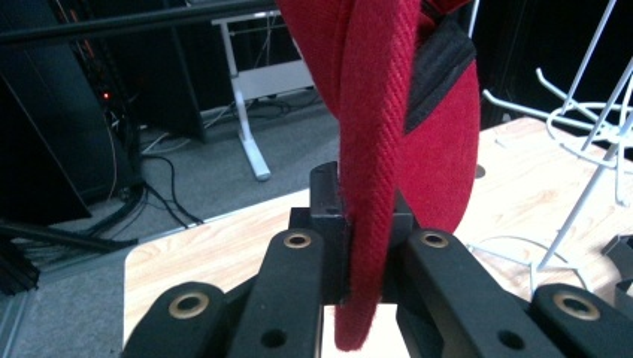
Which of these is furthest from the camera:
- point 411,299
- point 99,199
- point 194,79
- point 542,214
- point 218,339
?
point 194,79

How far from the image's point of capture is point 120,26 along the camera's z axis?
0.821 metres

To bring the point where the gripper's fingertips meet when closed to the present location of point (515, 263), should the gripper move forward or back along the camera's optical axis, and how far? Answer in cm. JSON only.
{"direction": "forward", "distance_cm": 29.3}

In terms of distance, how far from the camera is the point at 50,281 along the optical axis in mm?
1152

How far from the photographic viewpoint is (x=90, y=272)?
3.852ft

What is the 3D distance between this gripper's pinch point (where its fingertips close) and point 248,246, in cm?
36.5

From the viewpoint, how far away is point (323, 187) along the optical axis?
0.100 m

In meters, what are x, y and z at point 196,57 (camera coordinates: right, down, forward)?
(-0.679, -0.689, 1.819)

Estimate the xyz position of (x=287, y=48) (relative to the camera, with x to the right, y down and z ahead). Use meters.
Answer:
(-0.166, -0.744, 1.834)

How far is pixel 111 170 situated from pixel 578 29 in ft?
6.253

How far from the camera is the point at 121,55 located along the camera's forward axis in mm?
1583

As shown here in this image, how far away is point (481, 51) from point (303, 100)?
1085 millimetres

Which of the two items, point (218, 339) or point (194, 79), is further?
point (194, 79)

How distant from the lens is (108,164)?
4.366ft

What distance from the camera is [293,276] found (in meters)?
0.064

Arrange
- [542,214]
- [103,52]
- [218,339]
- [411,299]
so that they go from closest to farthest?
1. [218,339]
2. [411,299]
3. [542,214]
4. [103,52]

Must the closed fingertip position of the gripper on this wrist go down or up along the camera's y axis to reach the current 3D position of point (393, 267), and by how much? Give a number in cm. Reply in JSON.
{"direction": "down", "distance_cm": 2.1}

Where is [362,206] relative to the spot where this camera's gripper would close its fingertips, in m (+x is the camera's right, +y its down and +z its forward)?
(0.001, 0.005, -0.033)

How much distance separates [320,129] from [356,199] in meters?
1.828

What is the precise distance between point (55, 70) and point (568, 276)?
1.481 meters

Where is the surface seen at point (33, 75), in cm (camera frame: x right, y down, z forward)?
(-94.8, -34.9, 107.7)

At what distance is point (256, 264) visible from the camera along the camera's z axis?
0.425 m

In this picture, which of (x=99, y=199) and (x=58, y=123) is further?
(x=99, y=199)

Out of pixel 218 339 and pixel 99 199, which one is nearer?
pixel 218 339

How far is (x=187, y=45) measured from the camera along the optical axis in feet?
5.796

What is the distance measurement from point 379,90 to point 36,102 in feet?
4.800

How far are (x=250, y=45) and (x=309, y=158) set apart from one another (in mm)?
688
